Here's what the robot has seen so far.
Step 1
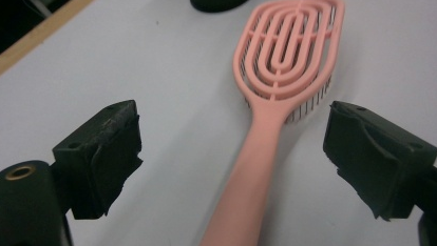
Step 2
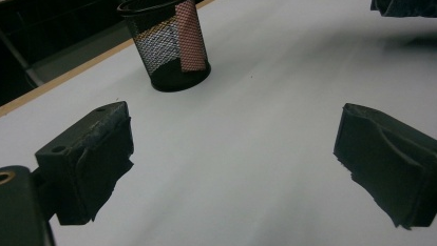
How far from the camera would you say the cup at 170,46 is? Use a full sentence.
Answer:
Along the camera's viewing axis, the cup at 170,46 is 259 millimeters out.
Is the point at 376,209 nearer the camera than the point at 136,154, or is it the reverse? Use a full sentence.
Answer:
In the comparison between the point at 376,209 and the point at 136,154, the closer to the camera is the point at 376,209.
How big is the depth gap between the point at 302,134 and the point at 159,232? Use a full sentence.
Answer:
The range offset of the point at 302,134 beyond the point at 159,232 is 43 millimeters.
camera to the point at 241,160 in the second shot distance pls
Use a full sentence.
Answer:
Measured from the camera, the point at 241,160 in the second shot is 185 millimeters away.
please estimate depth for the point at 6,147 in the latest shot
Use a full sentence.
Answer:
The distance from the camera to the point at 6,147 in the latest shot is 257 millimeters.
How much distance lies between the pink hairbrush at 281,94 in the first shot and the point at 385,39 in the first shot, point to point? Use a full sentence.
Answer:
The 3D distance between the pink hairbrush at 281,94 in the first shot and the point at 385,39 in the first shot comes to 123 millimeters.
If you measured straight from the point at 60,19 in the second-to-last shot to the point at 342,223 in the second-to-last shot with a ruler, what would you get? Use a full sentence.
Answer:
From the point at 60,19 in the second-to-last shot to the point at 342,223 in the second-to-last shot it is 482 millimeters.
